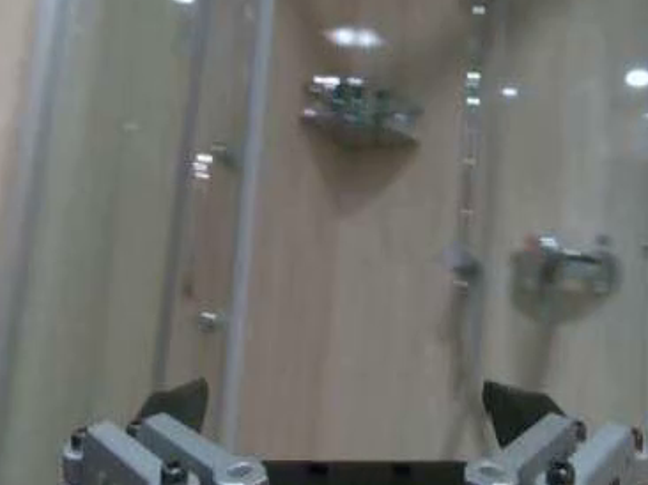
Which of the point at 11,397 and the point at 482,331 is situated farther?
the point at 482,331

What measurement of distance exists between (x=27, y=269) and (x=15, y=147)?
0.485 ft

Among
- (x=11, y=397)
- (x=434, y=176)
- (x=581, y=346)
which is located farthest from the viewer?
(x=434, y=176)

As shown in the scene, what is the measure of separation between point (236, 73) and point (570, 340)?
83.2cm

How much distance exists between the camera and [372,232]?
148.9 centimetres

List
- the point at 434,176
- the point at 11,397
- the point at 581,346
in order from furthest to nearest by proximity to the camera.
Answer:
1. the point at 434,176
2. the point at 581,346
3. the point at 11,397

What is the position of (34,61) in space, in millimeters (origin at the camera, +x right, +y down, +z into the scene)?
(-477, -225, 931)

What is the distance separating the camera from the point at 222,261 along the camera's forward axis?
0.690 m

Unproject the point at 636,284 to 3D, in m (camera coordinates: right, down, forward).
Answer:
(0.612, 0.059, 1.131)

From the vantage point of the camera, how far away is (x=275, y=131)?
1.342 metres

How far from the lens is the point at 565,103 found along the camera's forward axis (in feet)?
4.119

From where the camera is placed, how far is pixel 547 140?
4.163ft

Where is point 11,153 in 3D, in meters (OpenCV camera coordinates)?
(-0.496, -0.107, 0.902)

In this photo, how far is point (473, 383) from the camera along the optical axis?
4.238ft

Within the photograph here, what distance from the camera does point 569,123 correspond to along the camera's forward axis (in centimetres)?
124.6

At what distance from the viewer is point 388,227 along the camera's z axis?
4.814 feet

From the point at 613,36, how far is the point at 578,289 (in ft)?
1.358

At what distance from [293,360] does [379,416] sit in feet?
0.769

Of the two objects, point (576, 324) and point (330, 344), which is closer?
point (576, 324)

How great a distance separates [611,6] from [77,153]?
1.101 metres

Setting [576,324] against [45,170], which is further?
[576,324]

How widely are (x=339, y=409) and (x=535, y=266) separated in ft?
1.861

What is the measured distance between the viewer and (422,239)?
1409mm
